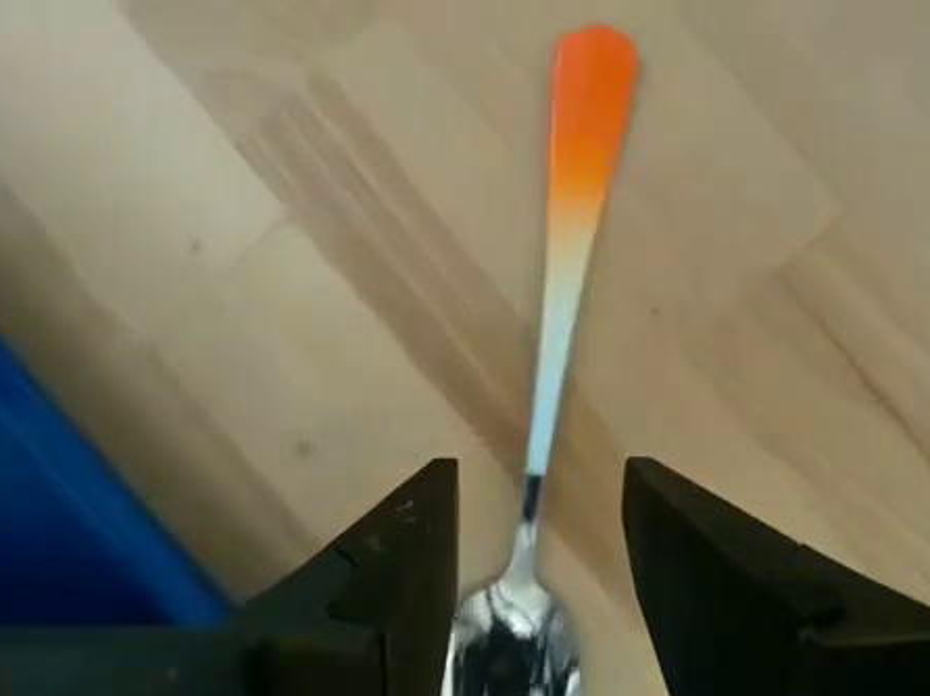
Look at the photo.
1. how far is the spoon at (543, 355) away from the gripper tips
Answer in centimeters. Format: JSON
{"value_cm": 4.4}
